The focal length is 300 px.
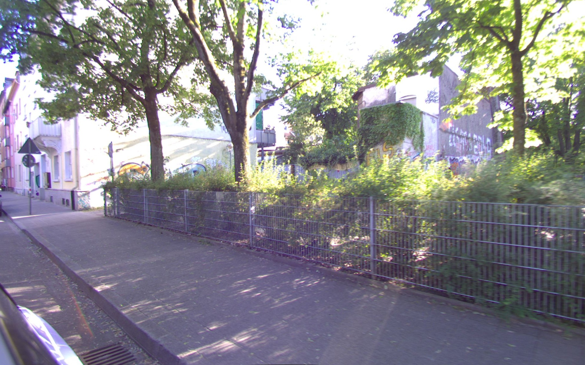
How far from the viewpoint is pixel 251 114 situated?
7.13m

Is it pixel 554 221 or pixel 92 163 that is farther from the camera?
pixel 92 163

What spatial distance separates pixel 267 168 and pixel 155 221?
17.4 feet

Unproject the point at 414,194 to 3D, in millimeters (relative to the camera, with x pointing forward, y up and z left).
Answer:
(3821, -155, -1585)

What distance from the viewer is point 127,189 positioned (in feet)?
33.8

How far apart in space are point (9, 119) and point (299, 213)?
50949 mm

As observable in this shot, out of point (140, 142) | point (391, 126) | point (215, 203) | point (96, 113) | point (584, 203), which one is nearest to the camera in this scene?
point (584, 203)

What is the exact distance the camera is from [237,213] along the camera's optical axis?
6.52 metres

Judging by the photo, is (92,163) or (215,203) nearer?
(215,203)

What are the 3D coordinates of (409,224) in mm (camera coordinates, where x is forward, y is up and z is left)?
(4054, -560, -1623)

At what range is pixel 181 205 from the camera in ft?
25.1

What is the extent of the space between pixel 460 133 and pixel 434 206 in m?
21.6

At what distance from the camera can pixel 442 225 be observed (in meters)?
3.81

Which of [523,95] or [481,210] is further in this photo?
[523,95]

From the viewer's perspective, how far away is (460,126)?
72.0ft

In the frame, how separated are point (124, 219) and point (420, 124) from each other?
1476 cm

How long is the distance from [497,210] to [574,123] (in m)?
48.2

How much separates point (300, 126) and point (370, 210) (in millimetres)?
20883

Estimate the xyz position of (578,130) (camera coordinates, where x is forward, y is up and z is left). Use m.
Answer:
(36.90, 5.96, -35.28)

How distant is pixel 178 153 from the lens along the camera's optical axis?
18283mm

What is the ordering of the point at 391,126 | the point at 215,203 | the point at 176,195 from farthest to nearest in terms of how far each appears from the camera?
1. the point at 391,126
2. the point at 176,195
3. the point at 215,203

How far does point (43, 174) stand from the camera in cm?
2259

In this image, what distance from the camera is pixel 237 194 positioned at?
7.18m
